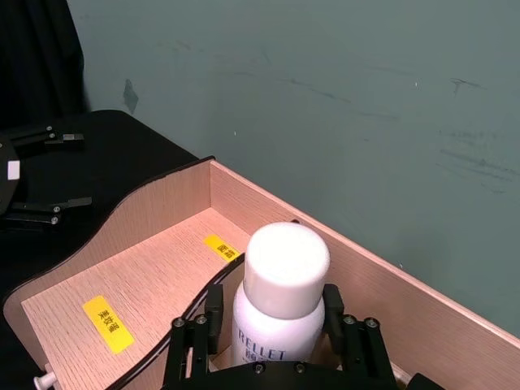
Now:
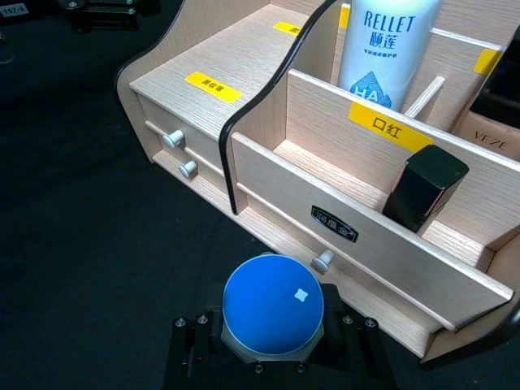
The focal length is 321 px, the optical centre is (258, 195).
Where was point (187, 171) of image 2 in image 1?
out of view
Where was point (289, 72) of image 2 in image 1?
hidden
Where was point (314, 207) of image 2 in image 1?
out of view
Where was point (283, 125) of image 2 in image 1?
hidden
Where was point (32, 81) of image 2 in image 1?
out of view
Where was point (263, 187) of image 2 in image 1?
out of view
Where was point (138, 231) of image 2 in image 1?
out of view
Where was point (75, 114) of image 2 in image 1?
out of view
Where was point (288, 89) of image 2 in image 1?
hidden
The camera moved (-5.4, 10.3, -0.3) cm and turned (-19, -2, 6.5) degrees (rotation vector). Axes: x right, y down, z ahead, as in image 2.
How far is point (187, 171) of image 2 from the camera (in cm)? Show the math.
In image 1: out of view, so can't triangulate
Depth ≈ 26.8 cm
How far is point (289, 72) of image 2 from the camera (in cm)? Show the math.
In image 1: hidden, so can't triangulate
Depth ≈ 20.7 cm
